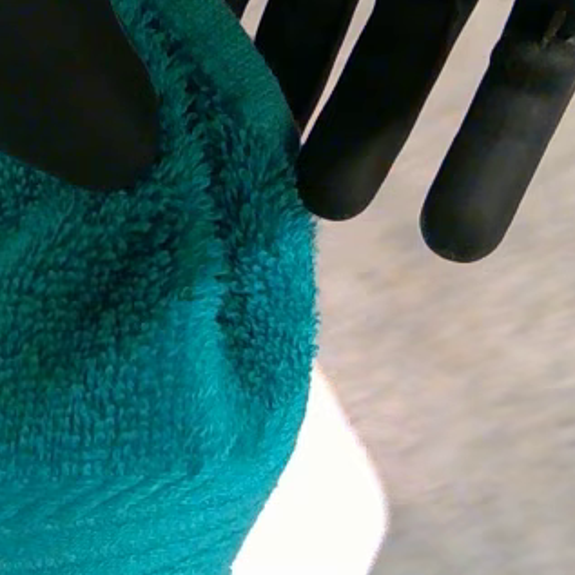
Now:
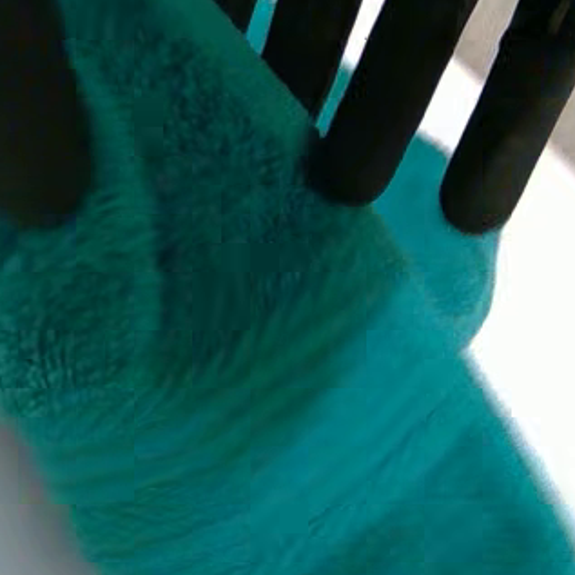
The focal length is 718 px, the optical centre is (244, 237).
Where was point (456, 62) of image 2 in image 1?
hidden
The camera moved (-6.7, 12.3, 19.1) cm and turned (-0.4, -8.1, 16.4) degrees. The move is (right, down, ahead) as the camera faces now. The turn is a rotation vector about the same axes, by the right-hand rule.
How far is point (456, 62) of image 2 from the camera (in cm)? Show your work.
Same point in image 1: hidden, so can't triangulate
Depth ≈ 56.8 cm
